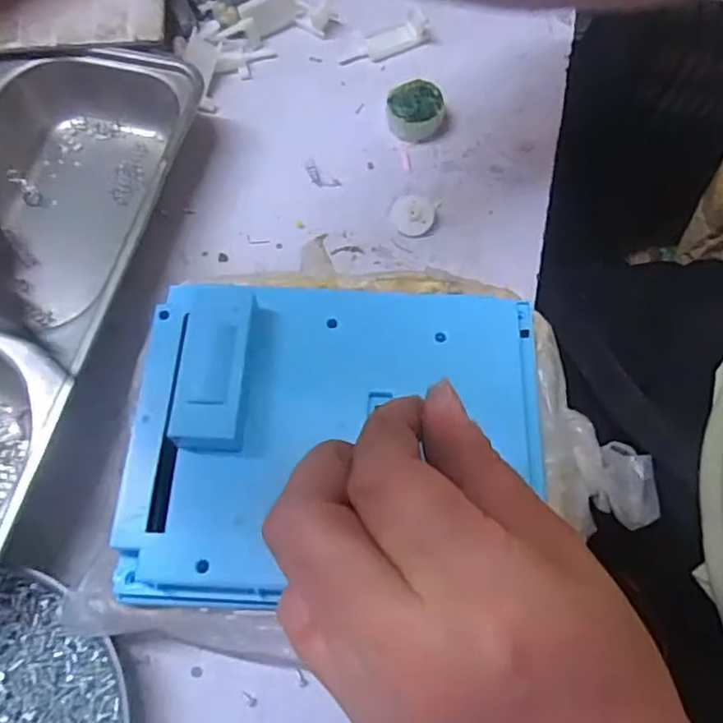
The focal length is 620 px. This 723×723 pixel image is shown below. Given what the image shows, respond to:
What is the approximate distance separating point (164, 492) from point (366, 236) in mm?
178

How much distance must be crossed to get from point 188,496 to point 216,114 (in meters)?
0.25

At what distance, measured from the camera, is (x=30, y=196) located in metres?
0.34

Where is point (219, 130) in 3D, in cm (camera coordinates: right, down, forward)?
(-8.4, -13.8, 36.7)

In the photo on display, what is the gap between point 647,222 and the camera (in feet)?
3.50

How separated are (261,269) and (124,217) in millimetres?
81

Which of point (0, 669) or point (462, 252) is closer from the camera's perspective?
point (0, 669)

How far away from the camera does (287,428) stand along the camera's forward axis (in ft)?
0.77

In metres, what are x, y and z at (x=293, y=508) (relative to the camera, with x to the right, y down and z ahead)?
(-0.017, 0.036, 0.153)

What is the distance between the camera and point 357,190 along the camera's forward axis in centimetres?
34.9

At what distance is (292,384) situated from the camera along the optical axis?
0.791ft

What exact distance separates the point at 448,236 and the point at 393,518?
226 mm

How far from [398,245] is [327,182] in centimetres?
5.8

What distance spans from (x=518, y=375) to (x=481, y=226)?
0.393ft

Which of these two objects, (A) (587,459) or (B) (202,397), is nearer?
(B) (202,397)

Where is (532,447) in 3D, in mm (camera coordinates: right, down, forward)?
(68, 34, 244)

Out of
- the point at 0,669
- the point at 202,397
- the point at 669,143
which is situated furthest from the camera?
the point at 669,143

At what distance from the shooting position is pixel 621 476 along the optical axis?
25.7cm

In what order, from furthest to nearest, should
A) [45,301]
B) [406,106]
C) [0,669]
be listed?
[406,106] > [45,301] > [0,669]

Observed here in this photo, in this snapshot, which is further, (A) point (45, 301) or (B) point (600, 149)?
(B) point (600, 149)

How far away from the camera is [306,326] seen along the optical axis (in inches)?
9.93

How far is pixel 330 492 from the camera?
0.15 metres

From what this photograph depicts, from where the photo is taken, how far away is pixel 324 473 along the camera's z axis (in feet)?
0.52
